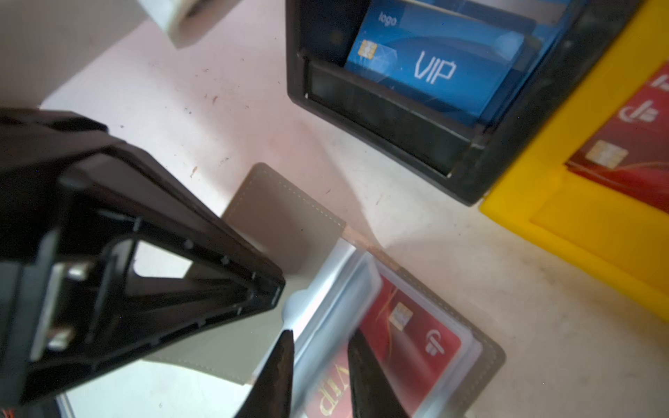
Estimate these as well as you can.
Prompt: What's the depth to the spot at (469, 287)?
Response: I'd say 4.9 inches.

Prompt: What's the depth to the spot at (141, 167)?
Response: I'd say 3.4 inches.

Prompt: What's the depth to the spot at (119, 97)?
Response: I'd say 10.6 inches.

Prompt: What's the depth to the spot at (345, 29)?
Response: I'd say 5.7 inches.

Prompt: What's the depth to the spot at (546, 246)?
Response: I'd say 3.6 inches.

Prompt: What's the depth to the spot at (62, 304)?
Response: I'd say 2.6 inches.

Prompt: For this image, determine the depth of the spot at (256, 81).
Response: That's 7.9 inches.

